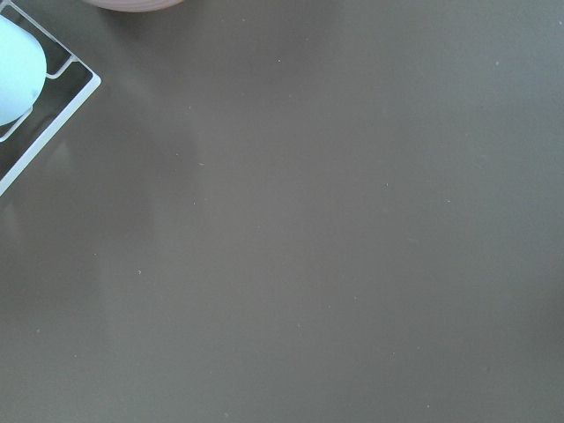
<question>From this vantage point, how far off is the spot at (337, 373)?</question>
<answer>Looks like 38 centimetres.</answer>
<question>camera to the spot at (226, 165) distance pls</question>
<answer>Around 37 centimetres.</answer>
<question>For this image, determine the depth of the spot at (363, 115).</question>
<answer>38 centimetres.</answer>
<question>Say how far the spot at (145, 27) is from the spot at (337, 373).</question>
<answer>Straight line: 36 centimetres.</answer>
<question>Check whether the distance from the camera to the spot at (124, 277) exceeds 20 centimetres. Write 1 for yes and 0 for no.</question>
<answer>1</answer>
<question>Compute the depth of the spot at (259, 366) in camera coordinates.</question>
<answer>The camera is 37 centimetres from the spot at (259, 366).</answer>
